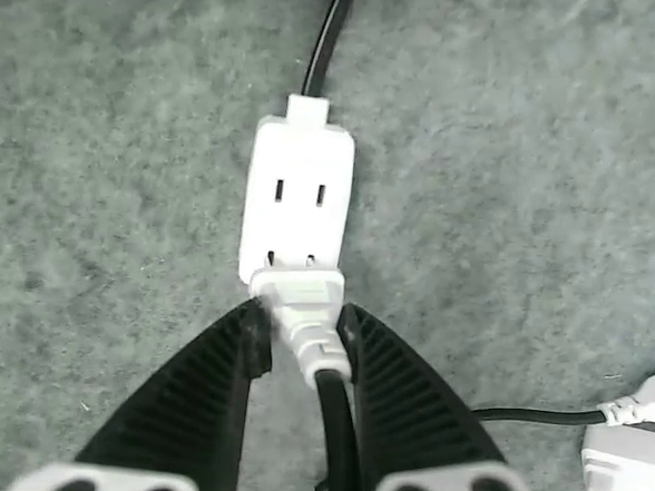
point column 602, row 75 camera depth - 162 millimetres
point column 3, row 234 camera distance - 163 millimetres
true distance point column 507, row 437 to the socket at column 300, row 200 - 156 millimetres
